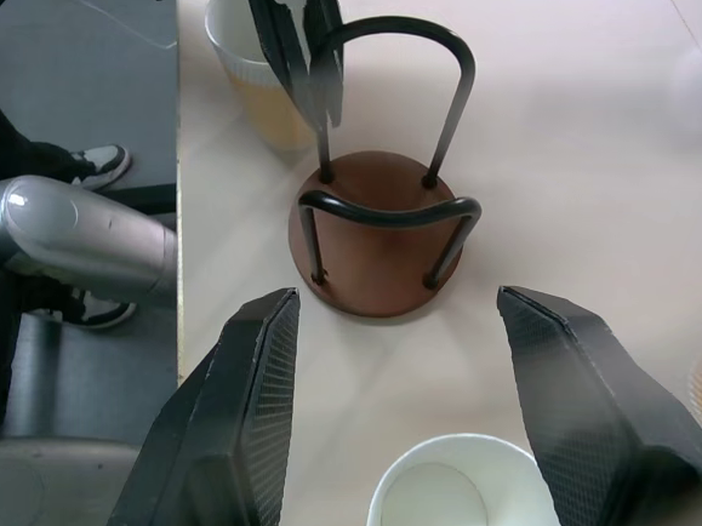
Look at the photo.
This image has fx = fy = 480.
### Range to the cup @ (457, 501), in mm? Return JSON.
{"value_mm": 242}

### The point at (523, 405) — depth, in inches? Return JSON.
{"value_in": 3.5}

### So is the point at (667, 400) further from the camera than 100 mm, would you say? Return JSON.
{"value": false}

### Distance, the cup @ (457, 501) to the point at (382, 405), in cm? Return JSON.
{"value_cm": 5.9}

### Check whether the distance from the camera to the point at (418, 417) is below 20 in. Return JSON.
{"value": true}

